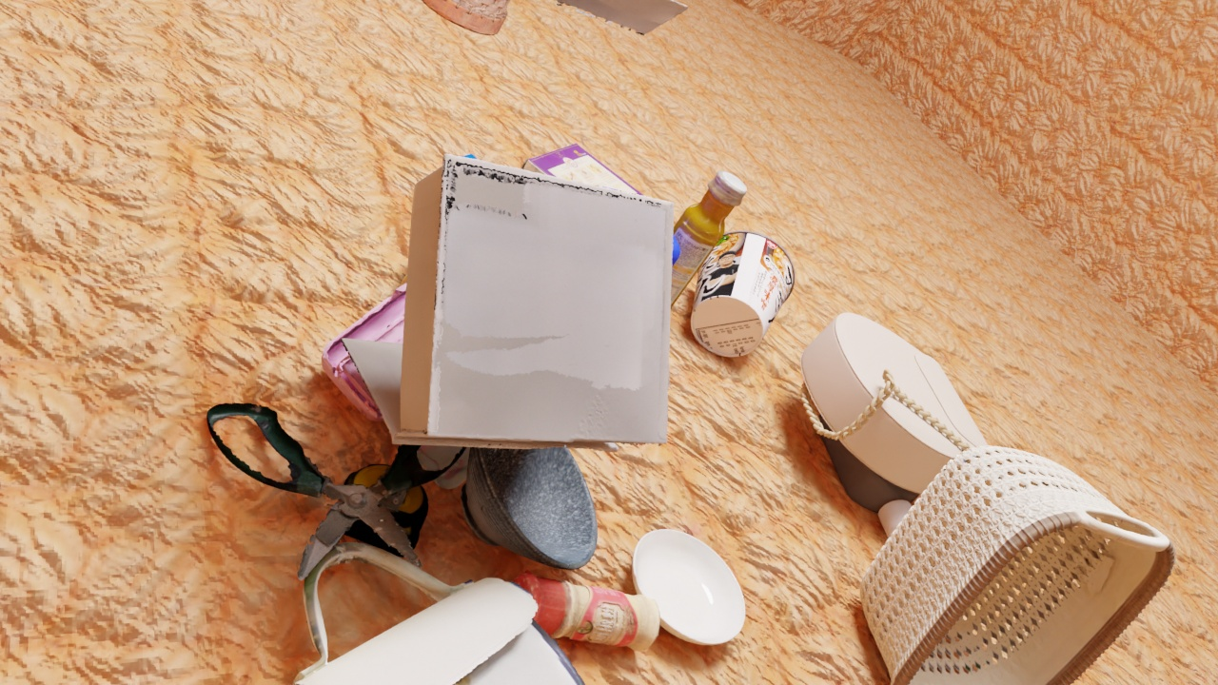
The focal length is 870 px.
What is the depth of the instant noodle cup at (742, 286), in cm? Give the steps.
Edges: (771, 239), (704, 348)
Actual span ≈ 15.5 cm
Span in pixels = √((771 − 704)² + (348 − 239)²) = 128 px
Distance = focal length × actual span ÷ span in pixels = 870 × 15.5 ÷ 128 = 105.4 cm
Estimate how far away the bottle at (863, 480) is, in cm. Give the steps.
Edges: (820, 437), (912, 501)
Actual span ≈ 12.6 cm
Span in pixels = √((912 − 820)² + (501 − 437)²) = 112 px
Distance = focal length × actual span ÷ span in pixels = 870 × 12.6 ÷ 112 = 97.9 cm
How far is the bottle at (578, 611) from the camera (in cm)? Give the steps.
Edges: (515, 582), (658, 608)
Actual span ≈ 10.3 cm
Span in pixels = √((658 − 515)² + (608 − 582)²) = 145 px
Distance = focal length × actual span ÷ span in pixels = 870 × 10.3 ÷ 145 = 61.8 cm
